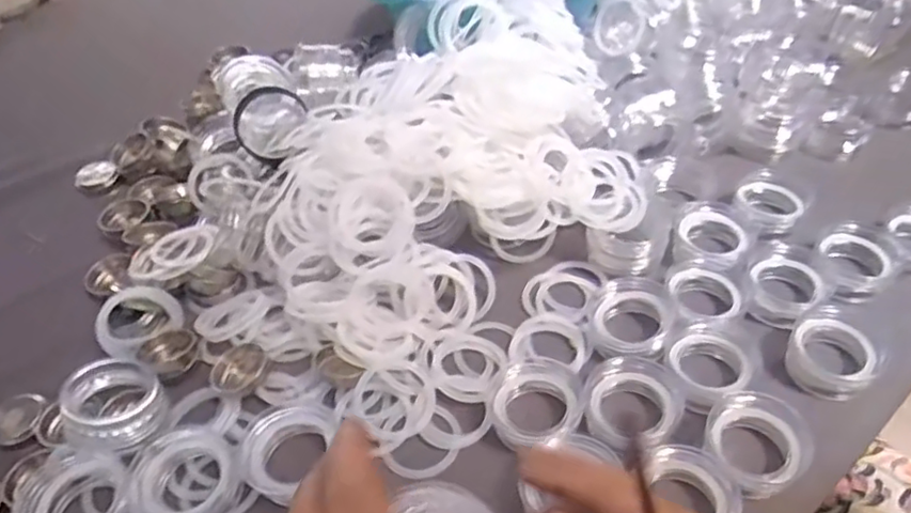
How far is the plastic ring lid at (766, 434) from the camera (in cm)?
45.8
